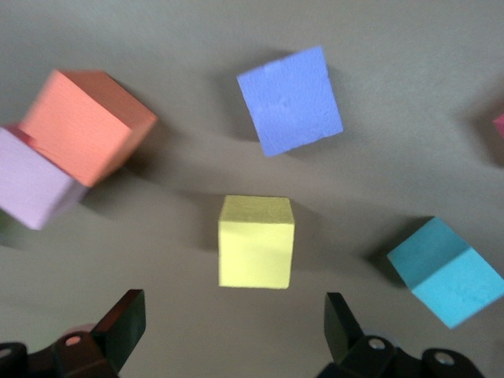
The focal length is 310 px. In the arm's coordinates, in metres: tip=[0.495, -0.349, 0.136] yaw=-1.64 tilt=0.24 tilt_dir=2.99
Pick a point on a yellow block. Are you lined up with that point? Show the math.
Yellow block: pixel (255, 241)
Where the gripper would land: (243, 238)
Gap right in the image ≈ 0.010 m
Gap up in the image ≈ -0.002 m
Image right, in the arm's axes = (cos(yaw), sin(yaw)) = (cos(-1.64), sin(-1.64)) = (-0.069, -0.998)
Image up, in the arm's axes = (-sin(yaw), cos(yaw)) = (0.998, -0.069)
Move = gap right * image right + gap up * image up = 0.010 * (-0.069, -0.998) + (-0.002) * (0.998, -0.069) = (-0.003, -0.010) m
New position = tip + move = (0.495, -0.349) + (-0.003, -0.010) = (0.492, -0.359) m
Length of the move = sqrt((-0.003)^2 + (-0.010)^2) = 0.010 m
Lined up (within 0.02 m)? 0.010 < 0.02, so yes
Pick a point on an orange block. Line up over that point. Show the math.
Orange block: pixel (87, 127)
Where the gripper would land: (243, 238)
Gap right in the image ≈ -0.107 m
Gap up in the image ≈ 0.089 m
Image right, in the arm's axes = (cos(yaw), sin(yaw)) = (cos(-1.64), sin(-1.64)) = (-0.069, -0.998)
Image up, in the arm's axes = (-sin(yaw), cos(yaw)) = (0.998, -0.069)
Move = gap right * image right + gap up * image up = -0.107 * (-0.069, -0.998) + 0.089 * (0.998, -0.069) = (0.096, 0.101) m
New position = tip + move = (0.495, -0.349) + (0.096, 0.101) = (0.591, -0.248) m
Length of the move = sqrt(0.096^2 + 0.101^2) = 0.139 m
Lined up before the move (within 0.02 m)? 0.139 >= 0.02, so no
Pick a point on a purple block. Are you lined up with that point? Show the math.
Purple block: pixel (33, 179)
Where the gripper would land: (243, 238)
Gap right in the image ≈ -0.156 m
Gap up in the image ≈ 0.050 m
Image right, in the arm's axes = (cos(yaw), sin(yaw)) = (cos(-1.64), sin(-1.64)) = (-0.069, -0.998)
Image up, in the arm's axes = (-sin(yaw), cos(yaw)) = (0.998, -0.069)
Move = gap right * image right + gap up * image up = -0.156 * (-0.069, -0.998) + 0.050 * (0.998, -0.069) = (0.061, 0.152) m
New position = tip + move = (0.495, -0.349) + (0.061, 0.152) = (0.556, -0.197) m
Length of the move = sqrt(0.061^2 + 0.152^2) = 0.164 m
Lined up (within 0.02 m)? 0.164 >= 0.02, so no
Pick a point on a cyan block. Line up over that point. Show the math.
Cyan block: pixel (445, 272)
Where the gripper would land: (243, 238)
Gap right in the image ≈ 0.169 m
Gap up in the image ≈ -0.035 m
Image right, in the arm's axes = (cos(yaw), sin(yaw)) = (cos(-1.64), sin(-1.64)) = (-0.069, -0.998)
Image up, in the arm's axes = (-sin(yaw), cos(yaw)) = (0.998, -0.069)
Move = gap right * image right + gap up * image up = 0.169 * (-0.069, -0.998) + (-0.035) * (0.998, -0.069) = (-0.047, -0.166) m
New position = tip + move = (0.495, -0.349) + (-0.047, -0.166) = (0.448, -0.515) m
Length of the move = sqrt((-0.047)^2 + (-0.166)^2) = 0.173 m
Lined up before the move (within 0.02 m)? 0.173 >= 0.02, so no
